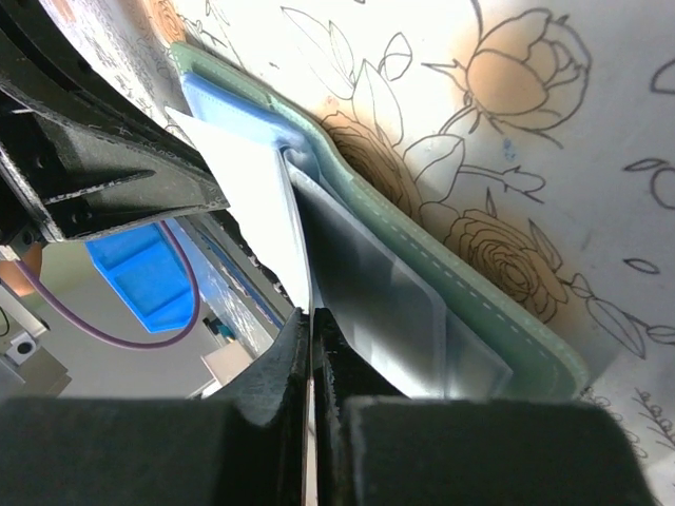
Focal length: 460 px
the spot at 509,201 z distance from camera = 7.9 centimetres
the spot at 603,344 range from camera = 8.0 centimetres
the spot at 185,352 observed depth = 239.8 centimetres
